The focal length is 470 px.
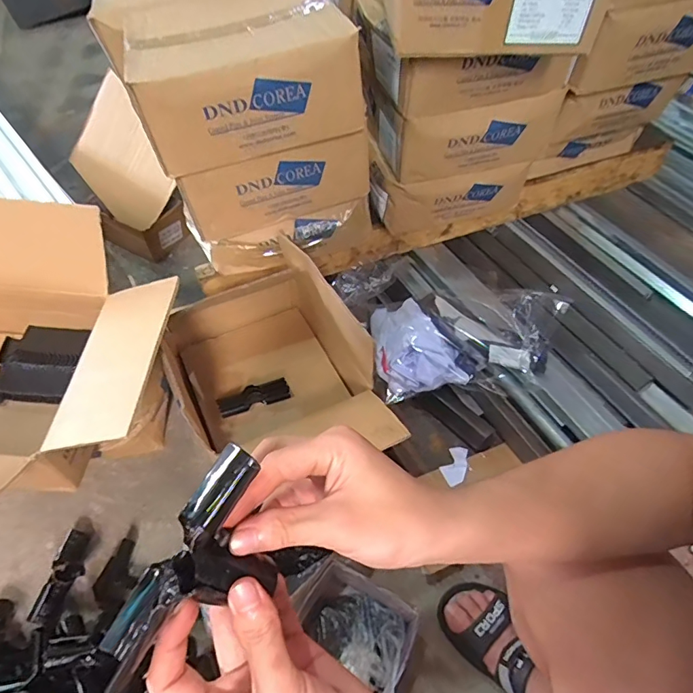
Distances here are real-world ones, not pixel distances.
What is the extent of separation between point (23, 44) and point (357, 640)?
7.605ft

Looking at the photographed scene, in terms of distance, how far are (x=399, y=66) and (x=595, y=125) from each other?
0.518 m

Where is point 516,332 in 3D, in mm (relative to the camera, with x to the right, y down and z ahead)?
(310, -25, 860)

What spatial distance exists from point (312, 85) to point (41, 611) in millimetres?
847

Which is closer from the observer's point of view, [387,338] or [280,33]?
[280,33]

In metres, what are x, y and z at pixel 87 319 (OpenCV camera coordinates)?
(-0.434, -0.045, 0.789)

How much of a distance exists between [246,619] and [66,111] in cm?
177.9

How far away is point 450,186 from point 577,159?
0.401 metres

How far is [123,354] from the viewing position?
639 mm

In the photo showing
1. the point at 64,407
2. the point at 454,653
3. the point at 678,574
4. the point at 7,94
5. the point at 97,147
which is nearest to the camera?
the point at 678,574

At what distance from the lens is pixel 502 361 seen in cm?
86.2

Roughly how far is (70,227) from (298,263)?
0.353 metres

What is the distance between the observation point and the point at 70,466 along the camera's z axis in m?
0.662

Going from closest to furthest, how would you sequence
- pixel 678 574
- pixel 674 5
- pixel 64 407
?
pixel 678 574 → pixel 64 407 → pixel 674 5

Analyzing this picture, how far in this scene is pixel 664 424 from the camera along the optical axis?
2.926 ft

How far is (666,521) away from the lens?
337 mm

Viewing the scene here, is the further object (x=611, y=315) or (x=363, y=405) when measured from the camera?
(x=611, y=315)

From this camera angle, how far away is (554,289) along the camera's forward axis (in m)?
1.048

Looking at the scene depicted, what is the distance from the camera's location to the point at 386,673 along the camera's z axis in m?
0.662

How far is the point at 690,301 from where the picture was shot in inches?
40.04

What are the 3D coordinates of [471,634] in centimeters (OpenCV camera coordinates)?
(17.8, 40.9, 66.8)

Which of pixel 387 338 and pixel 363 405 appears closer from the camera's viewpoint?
pixel 363 405

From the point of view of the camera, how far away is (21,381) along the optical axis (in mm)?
762
